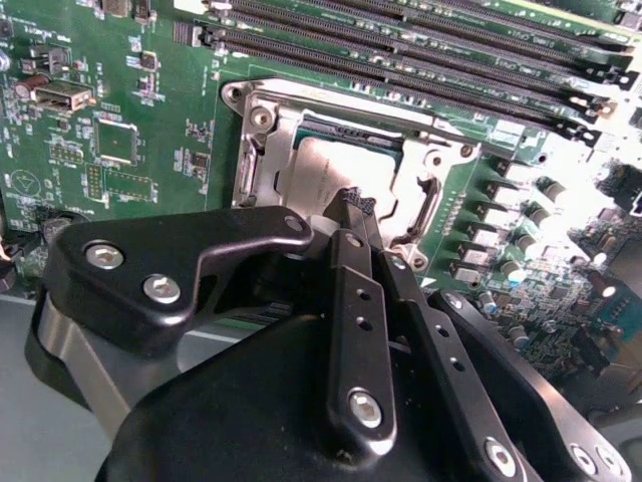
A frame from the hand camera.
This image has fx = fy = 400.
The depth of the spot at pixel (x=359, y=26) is 135 millimetres.
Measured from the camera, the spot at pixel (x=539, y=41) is 138 millimetres away.
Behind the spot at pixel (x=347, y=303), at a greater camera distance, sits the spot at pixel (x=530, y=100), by 60 millimetres.
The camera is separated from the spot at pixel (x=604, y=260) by 185 millimetres.
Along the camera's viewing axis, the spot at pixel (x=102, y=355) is 68 millimetres out.
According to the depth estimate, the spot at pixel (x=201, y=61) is 144 millimetres from the camera.
